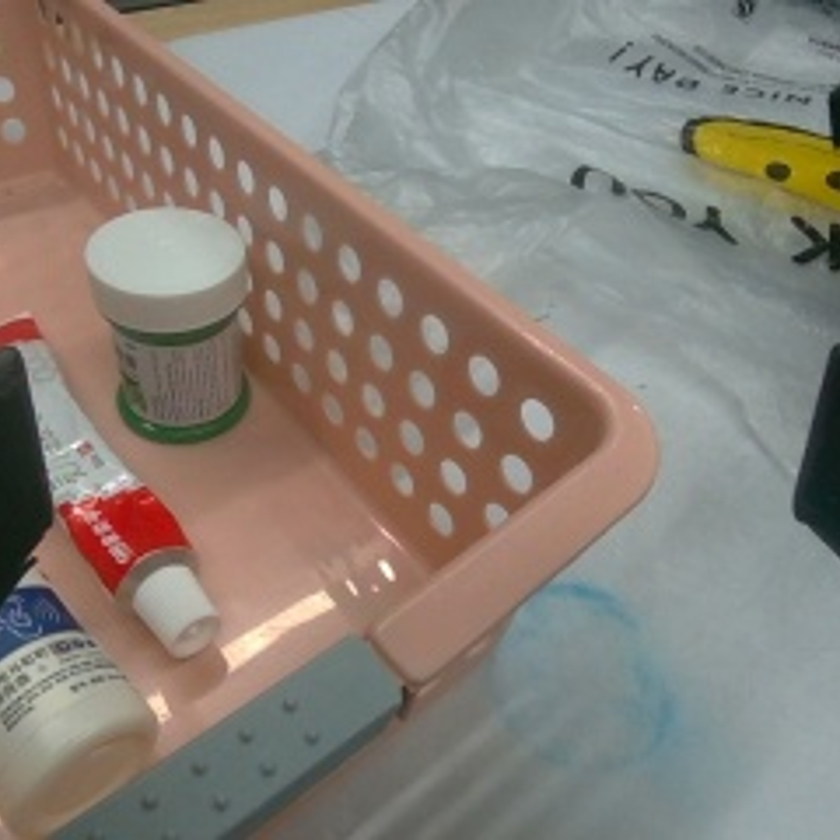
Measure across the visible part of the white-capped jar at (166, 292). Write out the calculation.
True size ≈ 6.4 cm
Endpoints: (166, 208), (166, 439)
Size in pixels = 439 - 208 = 231 px
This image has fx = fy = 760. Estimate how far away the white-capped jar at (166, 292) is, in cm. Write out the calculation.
Depth = focal length × true size / size in pixels = 760 × 6.4 / 231 = 21.1 cm
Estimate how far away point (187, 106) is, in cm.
20.8
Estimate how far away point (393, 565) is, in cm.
20.0
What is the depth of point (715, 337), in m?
0.279
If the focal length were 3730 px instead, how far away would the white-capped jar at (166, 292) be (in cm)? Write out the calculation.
Depth = focal length × true size / size in pixels = 3730 × 6.4 / 231 = 103.3 cm
